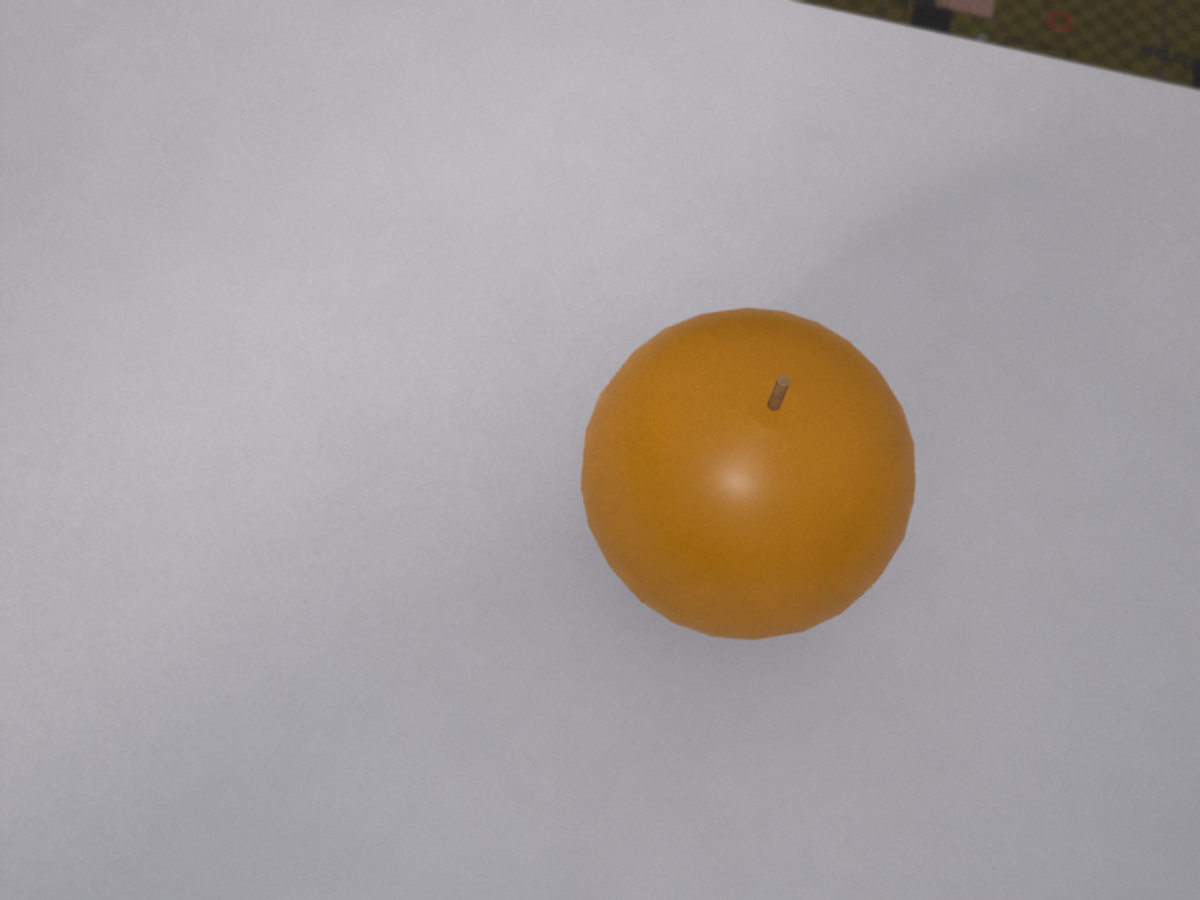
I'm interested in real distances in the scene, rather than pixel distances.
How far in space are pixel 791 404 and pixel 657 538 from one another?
37 millimetres

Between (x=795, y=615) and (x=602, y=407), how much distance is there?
0.189ft

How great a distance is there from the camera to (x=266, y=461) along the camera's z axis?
0.304m

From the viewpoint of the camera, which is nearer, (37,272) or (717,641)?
(717,641)

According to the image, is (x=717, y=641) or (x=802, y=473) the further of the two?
(x=717, y=641)

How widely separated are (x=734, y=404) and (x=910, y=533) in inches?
3.29

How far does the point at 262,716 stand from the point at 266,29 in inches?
7.65

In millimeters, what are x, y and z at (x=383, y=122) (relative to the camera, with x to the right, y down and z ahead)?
(-59, -89, 347)

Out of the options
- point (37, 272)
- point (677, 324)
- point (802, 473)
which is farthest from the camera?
point (37, 272)

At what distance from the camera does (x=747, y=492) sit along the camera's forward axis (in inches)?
9.46

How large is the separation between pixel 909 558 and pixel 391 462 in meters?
0.126

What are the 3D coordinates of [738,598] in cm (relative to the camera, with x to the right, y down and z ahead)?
(2.7, 2.9, 24.8)

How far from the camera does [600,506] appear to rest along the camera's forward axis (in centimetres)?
25.9

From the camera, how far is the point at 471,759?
0.278m

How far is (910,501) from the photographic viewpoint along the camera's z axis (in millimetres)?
259

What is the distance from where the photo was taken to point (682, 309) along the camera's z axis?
328mm

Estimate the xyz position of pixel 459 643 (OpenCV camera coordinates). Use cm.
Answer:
(-3.2, 4.4, 28.8)

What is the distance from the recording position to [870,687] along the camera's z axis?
290 millimetres

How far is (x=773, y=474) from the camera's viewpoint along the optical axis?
0.788ft

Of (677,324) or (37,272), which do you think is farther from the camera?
(37,272)

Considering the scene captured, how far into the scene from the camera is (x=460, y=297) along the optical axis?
32.6 cm

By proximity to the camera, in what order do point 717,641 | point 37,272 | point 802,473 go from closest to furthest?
point 802,473 → point 717,641 → point 37,272

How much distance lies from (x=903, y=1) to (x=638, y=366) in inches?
48.79
